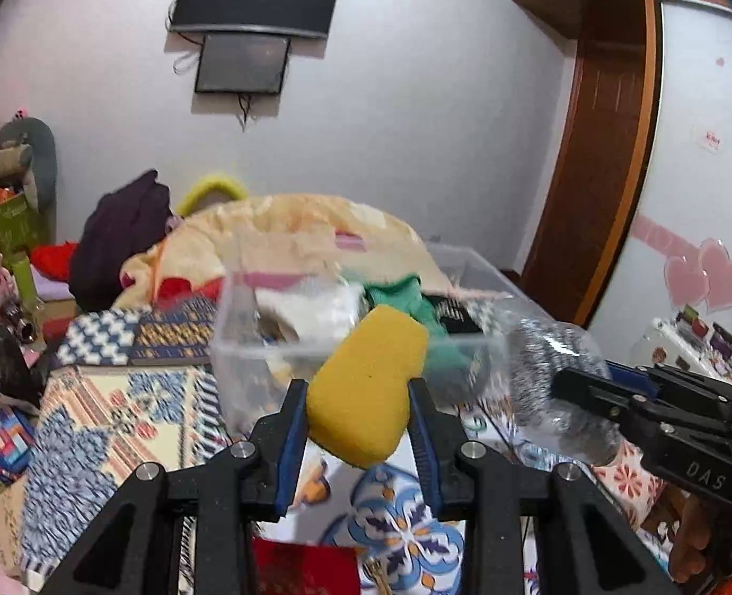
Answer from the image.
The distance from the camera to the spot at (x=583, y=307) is 1246 mm.
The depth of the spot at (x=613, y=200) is 1546 mm.
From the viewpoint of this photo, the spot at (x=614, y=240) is 1073 mm away.
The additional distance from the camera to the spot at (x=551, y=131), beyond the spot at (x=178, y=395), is 1692 mm.
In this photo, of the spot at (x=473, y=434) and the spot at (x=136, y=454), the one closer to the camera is the spot at (x=136, y=454).
